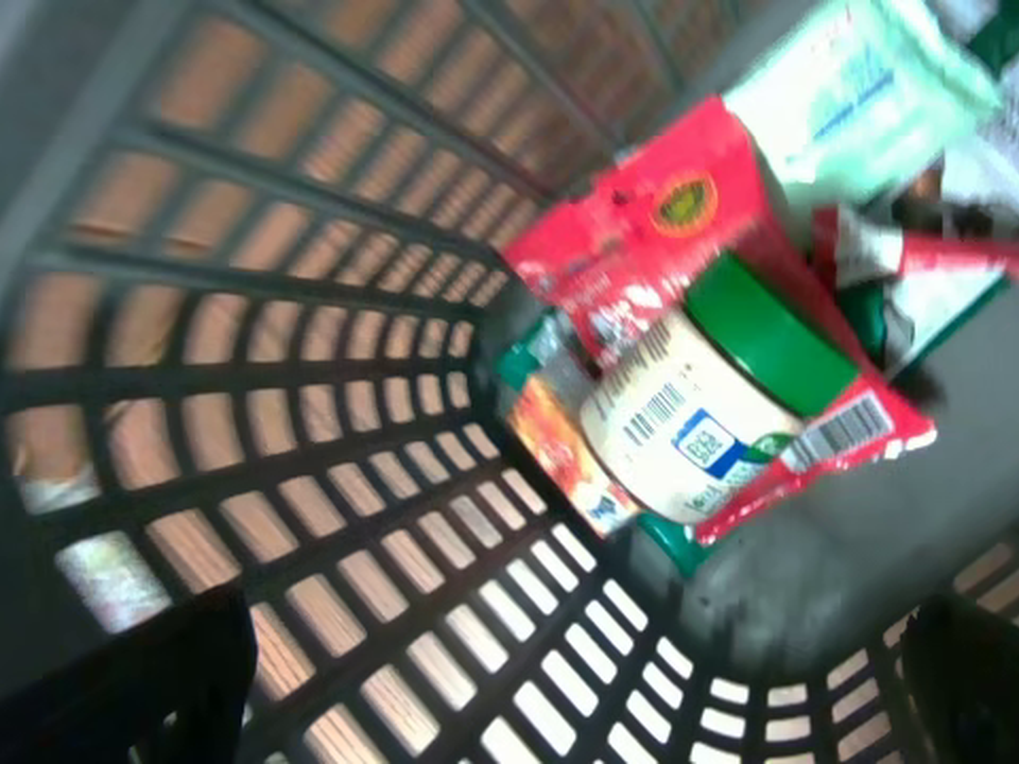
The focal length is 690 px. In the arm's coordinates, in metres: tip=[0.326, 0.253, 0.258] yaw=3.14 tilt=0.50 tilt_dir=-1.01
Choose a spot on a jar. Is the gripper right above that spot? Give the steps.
Jar: at (693, 412)
Going straight down, the gripper lands at: (690, 469)
Offset right in the picture ≈ 0.001 m
Offset up in the picture ≈ 0.019 m
Picture right, in the arm's axes = (cos(yaw), sin(yaw)) = (cos(3.14), sin(3.14)) = (-1.000, 0.002)
Picture up, in the arm's axes = (-sin(yaw), cos(yaw)) = (-0.002, -1.000)
Move = offset right × picture right + offset up × picture up = 0.001 × (-1.000, 0.002) + 0.019 × (-0.002, -1.000) = (-0.001, -0.019) m
New position = tip + move = (0.326, 0.253) + (-0.001, -0.019) = (0.325, 0.234) m
Length of the move = √((-0.001)² + (-0.019)²) = 0.019 m
Lined up (within 0.02 m)? 0.019 < 0.02, so yes
